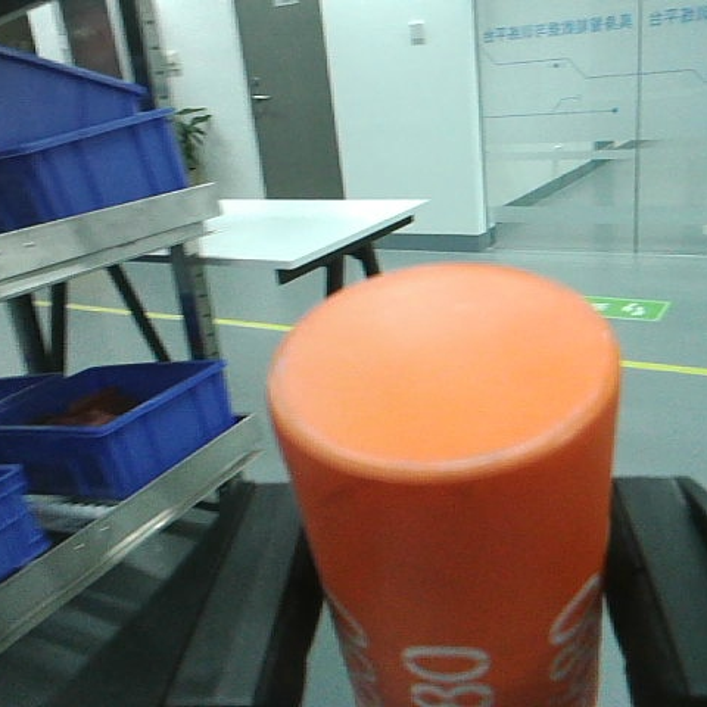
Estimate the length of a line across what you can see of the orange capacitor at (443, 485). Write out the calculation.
True size ≈ 3.6 cm
Edges: (293, 485), (610, 485)
Size in pixels = 610 − 293 = 317 px
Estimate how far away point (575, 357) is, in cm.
8.4
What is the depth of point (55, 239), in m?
1.130
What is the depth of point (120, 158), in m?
1.264
